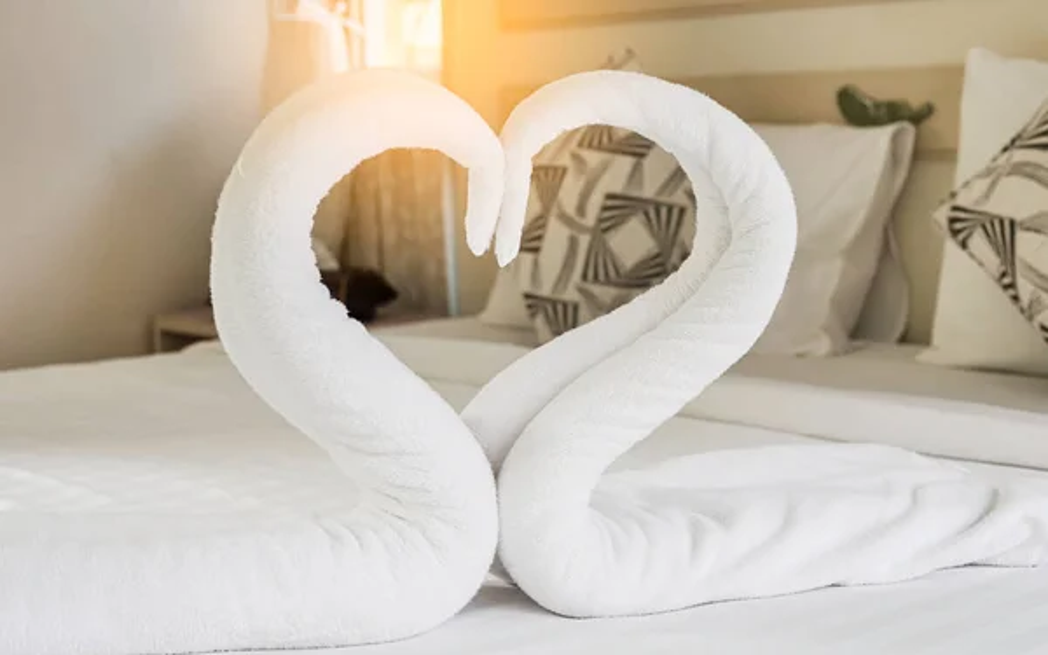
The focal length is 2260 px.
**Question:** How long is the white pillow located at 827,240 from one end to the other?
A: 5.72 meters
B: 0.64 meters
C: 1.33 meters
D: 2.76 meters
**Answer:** B: 0.64 meters

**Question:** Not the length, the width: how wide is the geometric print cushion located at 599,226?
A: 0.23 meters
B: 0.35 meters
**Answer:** B: 0.35 meters

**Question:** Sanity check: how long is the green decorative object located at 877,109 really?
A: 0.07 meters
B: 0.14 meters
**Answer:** B: 0.14 meters

